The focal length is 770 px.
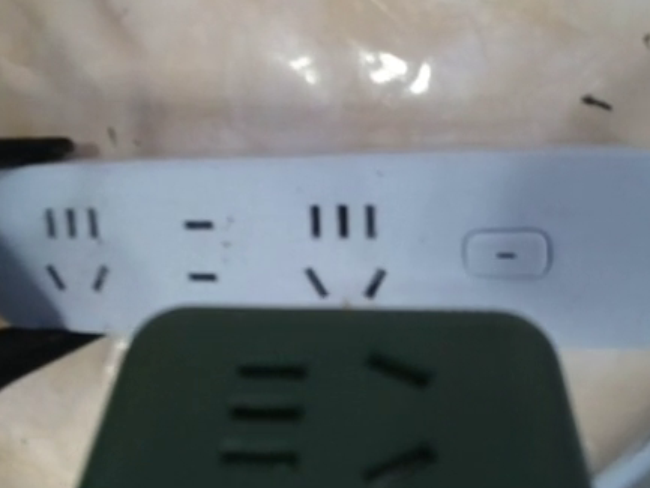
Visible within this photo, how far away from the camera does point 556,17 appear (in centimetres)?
17.6

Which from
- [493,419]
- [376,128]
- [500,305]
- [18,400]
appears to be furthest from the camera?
[18,400]

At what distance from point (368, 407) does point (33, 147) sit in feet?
0.46

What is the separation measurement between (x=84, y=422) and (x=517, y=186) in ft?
0.51

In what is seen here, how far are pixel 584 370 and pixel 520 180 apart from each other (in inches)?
2.50

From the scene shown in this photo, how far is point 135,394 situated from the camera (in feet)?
0.28

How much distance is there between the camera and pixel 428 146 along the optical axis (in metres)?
0.19

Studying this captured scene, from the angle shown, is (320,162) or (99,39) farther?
(99,39)

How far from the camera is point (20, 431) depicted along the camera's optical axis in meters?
0.24

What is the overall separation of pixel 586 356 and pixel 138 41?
0.479 ft

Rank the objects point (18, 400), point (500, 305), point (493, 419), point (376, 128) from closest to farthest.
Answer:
point (493, 419)
point (500, 305)
point (376, 128)
point (18, 400)

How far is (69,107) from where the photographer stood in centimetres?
21.1

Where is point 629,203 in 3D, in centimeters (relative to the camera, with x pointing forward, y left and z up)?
(15.5, -6.4, 0.8)

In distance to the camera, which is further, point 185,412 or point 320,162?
point 320,162

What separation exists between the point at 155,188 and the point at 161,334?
3.62 inches

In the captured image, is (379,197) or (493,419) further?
(379,197)

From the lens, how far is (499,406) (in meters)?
0.08

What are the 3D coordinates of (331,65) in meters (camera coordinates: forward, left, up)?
(0.191, -0.002, 0.045)

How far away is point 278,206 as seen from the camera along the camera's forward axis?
0.565 ft

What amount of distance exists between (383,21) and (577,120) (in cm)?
5.4

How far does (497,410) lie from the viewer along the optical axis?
0.260 ft

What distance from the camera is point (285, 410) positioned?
0.08 m

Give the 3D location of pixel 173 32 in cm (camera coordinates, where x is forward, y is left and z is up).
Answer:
(19.9, 4.1, 5.7)
